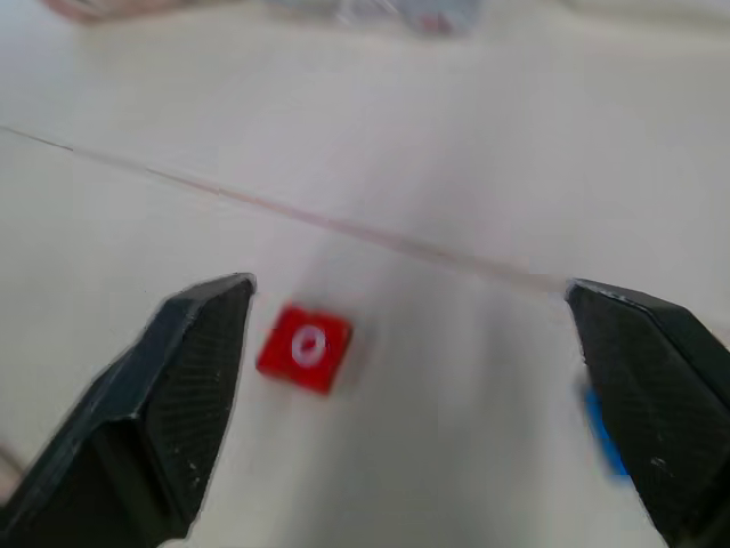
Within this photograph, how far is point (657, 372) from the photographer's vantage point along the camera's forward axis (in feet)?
0.230

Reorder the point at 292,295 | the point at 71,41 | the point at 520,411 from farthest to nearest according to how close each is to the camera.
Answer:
the point at 71,41, the point at 292,295, the point at 520,411

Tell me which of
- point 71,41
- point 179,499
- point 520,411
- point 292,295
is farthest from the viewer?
point 71,41

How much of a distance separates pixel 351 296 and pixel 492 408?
0.070m

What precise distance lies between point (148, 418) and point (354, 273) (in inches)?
5.43

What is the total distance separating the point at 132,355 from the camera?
2.55 inches

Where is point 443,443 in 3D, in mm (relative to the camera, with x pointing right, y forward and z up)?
(27, 147, -56)

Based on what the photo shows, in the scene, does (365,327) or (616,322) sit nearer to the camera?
(616,322)

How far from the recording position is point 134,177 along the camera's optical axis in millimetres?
260

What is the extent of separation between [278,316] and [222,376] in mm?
104

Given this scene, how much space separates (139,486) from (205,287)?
36 millimetres

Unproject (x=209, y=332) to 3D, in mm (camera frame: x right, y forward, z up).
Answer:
(-25, 76, -10)

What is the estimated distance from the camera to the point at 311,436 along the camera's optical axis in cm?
15.5

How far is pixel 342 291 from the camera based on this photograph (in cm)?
18.9

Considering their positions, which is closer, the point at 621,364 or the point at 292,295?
the point at 621,364

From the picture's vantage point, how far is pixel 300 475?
14.6cm

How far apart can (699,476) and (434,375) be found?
103mm

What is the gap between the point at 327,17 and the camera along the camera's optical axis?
30.2 centimetres

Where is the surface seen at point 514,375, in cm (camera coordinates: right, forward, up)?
(5.3, 15.3, -3.5)

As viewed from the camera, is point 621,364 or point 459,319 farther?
point 459,319

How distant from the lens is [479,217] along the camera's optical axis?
0.197 metres

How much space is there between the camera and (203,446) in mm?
73
